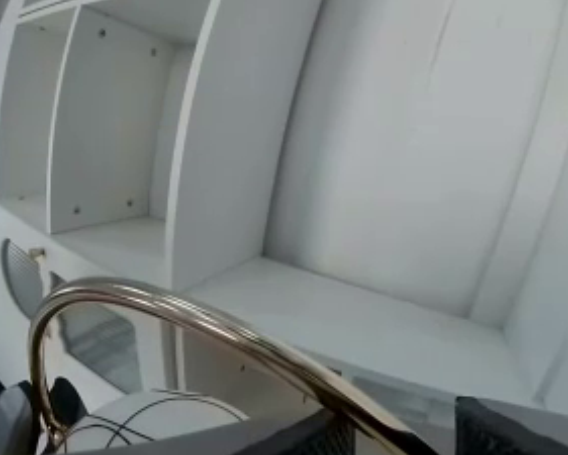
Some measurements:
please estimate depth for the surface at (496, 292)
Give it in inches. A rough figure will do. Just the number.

17

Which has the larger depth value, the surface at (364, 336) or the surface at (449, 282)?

surface at (449, 282)

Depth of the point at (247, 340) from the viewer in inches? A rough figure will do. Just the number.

4

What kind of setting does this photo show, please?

Indoors, by white shelving

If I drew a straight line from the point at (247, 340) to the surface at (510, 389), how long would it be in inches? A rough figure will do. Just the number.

14

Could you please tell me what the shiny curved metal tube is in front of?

The shiny curved metal tube is in front of a white shelving unit.

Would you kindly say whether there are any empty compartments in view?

Yes, there are empty compartments in view.

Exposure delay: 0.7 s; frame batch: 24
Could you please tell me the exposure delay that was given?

The exposure delay given is 0.7 s.

